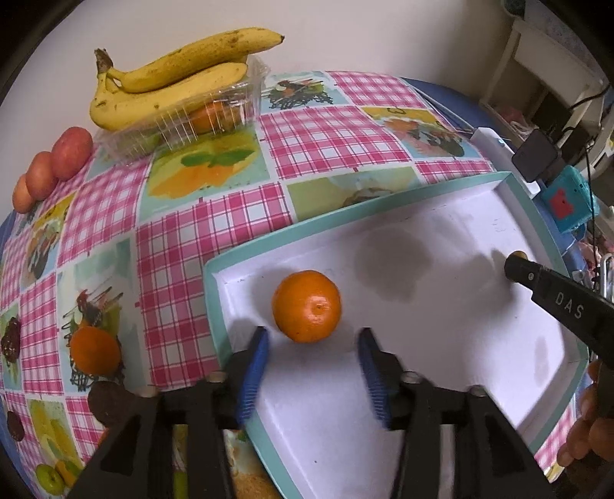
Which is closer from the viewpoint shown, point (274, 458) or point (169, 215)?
point (274, 458)

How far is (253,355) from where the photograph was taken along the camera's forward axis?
86 millimetres

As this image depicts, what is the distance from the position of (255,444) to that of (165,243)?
14.5 centimetres

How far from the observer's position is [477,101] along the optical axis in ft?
1.12

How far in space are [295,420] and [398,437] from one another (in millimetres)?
66

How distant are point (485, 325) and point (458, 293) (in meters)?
0.04

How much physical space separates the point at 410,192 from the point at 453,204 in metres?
0.07

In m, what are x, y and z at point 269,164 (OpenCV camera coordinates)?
(-0.034, -0.087, 0.178)

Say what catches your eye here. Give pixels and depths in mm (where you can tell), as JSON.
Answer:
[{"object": "dark round fruit", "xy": [109, 403]}, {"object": "clear punnet", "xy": [180, 123]}, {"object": "counter", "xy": [326, 127], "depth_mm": 206}, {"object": "orange", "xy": [307, 306], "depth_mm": 109}, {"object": "tray", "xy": [422, 207], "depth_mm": 165}]

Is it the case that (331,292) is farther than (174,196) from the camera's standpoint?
No

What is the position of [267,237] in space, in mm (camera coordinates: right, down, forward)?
(-23, -17, 125)

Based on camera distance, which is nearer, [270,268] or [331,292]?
[331,292]

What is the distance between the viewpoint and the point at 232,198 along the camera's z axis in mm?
163

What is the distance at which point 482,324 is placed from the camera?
0.14m

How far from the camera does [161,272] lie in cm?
14.4

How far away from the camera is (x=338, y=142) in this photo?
0.631ft

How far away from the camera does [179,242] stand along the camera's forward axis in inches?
5.96

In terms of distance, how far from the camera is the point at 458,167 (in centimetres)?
19.4
